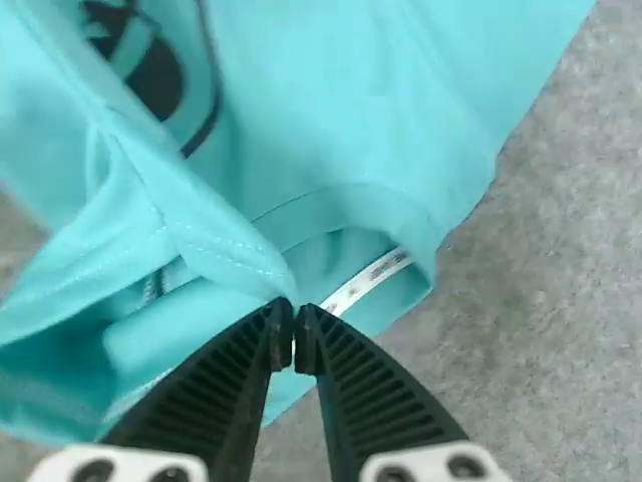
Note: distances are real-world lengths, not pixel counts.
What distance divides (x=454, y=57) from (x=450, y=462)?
0.192m

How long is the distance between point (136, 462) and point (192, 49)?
15.9cm

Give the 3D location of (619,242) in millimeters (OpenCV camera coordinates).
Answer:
(163, 1, 257)

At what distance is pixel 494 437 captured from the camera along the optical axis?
0.261 metres

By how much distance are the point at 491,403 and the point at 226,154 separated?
0.646 ft

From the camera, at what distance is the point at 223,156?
192mm

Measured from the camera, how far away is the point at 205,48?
7.22 inches

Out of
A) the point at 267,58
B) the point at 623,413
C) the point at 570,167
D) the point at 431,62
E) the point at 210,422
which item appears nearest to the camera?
the point at 210,422

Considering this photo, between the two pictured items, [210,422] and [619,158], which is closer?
[210,422]

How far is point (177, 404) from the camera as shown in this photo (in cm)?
8.8

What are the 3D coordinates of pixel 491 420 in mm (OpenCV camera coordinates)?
(91, 102, 258)

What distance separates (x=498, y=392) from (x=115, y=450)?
0.229 m

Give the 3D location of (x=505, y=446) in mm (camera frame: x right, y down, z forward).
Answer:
(101, 119, 264)

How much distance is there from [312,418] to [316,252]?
0.088 metres

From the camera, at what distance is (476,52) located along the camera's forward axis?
21.9cm

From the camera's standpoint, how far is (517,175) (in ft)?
0.774

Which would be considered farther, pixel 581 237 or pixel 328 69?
pixel 581 237

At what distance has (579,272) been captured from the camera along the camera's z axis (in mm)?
254

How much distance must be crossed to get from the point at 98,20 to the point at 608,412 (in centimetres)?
33.8

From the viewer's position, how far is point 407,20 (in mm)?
207

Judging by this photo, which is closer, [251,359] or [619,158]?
[251,359]

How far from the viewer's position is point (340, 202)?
0.211 m

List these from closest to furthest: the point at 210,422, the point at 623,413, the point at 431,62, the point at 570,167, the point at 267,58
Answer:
the point at 210,422 → the point at 267,58 → the point at 431,62 → the point at 570,167 → the point at 623,413
